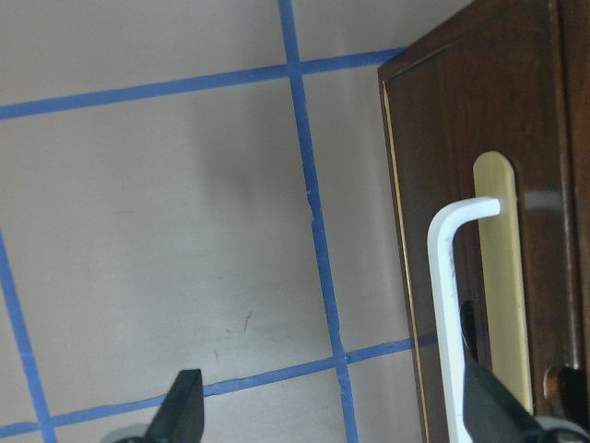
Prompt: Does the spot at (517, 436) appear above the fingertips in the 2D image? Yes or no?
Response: No

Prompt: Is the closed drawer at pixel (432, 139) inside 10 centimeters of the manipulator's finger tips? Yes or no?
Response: No

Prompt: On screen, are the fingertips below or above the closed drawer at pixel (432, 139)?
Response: Below

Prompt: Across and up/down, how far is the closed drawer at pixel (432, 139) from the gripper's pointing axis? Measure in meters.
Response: right: 0.069, up: 0.096

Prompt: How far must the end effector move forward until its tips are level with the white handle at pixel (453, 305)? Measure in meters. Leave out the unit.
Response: 0.051

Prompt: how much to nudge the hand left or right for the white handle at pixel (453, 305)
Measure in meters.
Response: right: 0.063

